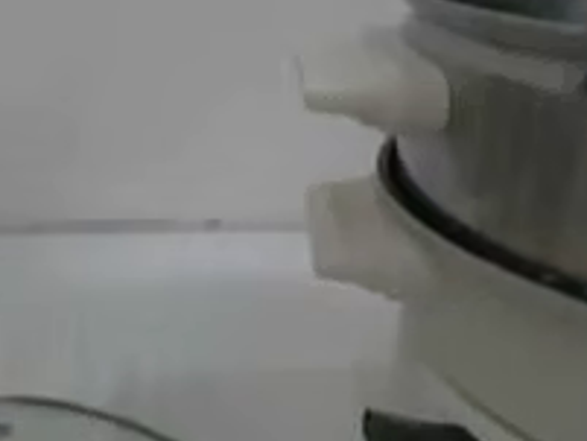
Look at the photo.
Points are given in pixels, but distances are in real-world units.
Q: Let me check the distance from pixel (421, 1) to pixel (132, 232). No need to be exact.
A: 414 millimetres
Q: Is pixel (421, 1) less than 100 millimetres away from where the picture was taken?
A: no
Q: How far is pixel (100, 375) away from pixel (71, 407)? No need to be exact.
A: 42 millimetres
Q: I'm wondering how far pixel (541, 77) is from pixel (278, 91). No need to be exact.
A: 423 millimetres
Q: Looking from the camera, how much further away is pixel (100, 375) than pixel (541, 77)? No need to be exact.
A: 235 millimetres
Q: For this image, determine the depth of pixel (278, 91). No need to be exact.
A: 691 millimetres
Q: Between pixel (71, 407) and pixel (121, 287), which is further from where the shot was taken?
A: pixel (121, 287)
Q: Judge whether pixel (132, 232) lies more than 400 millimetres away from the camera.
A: yes
